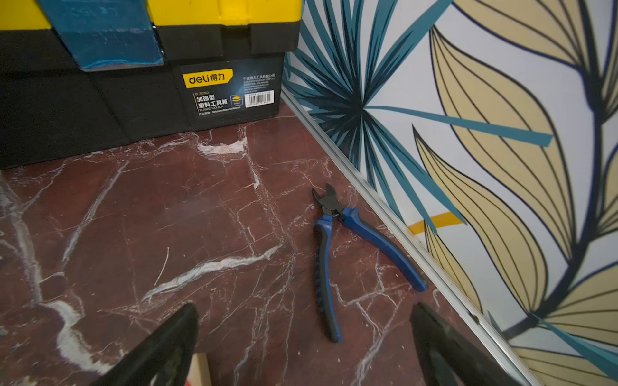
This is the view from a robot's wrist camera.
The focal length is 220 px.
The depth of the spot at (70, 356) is 165 mm.
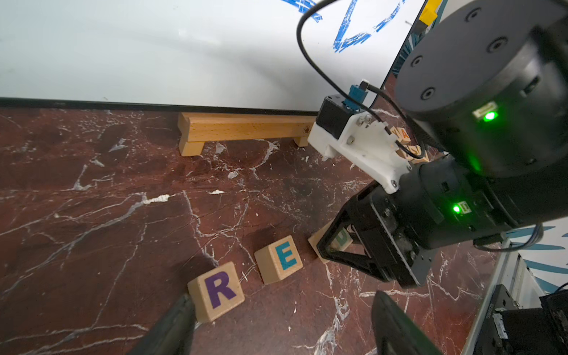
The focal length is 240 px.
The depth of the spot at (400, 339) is 74 mm.
